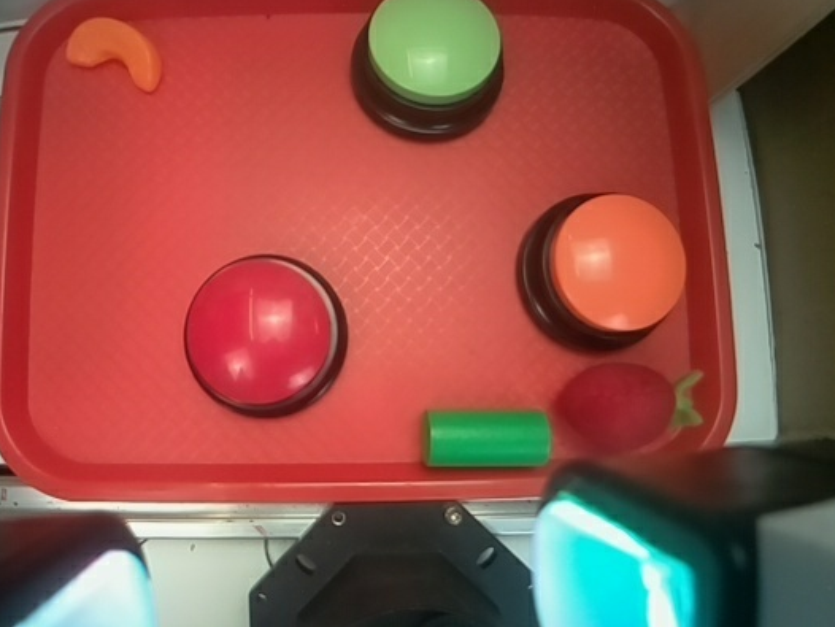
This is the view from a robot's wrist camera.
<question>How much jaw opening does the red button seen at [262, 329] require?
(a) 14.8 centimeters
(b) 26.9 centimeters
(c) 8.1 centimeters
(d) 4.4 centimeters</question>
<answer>c</answer>
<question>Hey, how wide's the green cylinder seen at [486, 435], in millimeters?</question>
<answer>28 millimeters</answer>
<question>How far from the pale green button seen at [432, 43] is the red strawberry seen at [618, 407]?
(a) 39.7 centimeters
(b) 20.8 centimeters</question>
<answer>b</answer>
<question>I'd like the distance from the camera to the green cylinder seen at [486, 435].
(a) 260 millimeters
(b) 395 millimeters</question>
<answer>a</answer>
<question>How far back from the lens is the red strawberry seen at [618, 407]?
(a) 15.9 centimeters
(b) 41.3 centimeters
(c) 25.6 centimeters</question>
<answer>c</answer>
